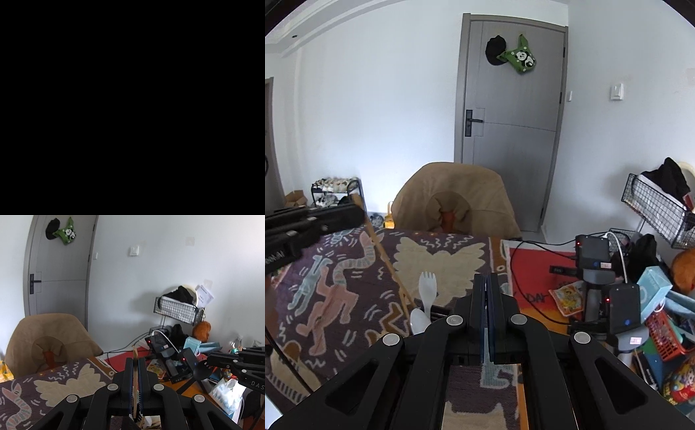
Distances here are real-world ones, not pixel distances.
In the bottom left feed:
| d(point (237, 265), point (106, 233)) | 1292 millimetres |
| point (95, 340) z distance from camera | 1655 millimetres |
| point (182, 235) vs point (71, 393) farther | point (182, 235) |
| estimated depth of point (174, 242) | 694 millimetres |
